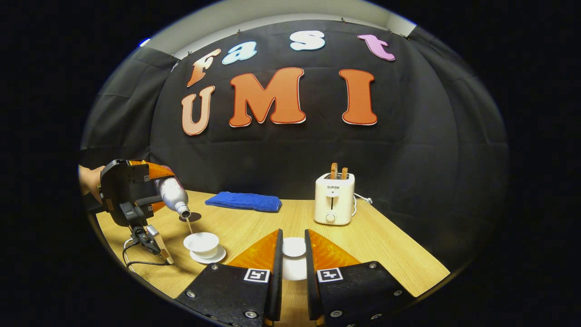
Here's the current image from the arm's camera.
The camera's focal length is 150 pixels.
**Question:** How much farther into the scene does the surface at [204, 157] lie than the surface at [374, 195] (cm)?
**Answer:** My estimate is 12.3 cm.

**Question:** depth from camera for the surface at [320, 157]
Answer in cm.
**Answer:** Depth: 61.9 cm.

**Question:** I'd like the distance from the camera to the surface at [294, 149]. Answer in cm.
**Answer:** I'd estimate 63.3 cm.

**Question:** What's the straight distance from the surface at [294, 149] over to the surface at [286, 120] (cm)?
**Answer:** Somewhere around 14.8 cm.

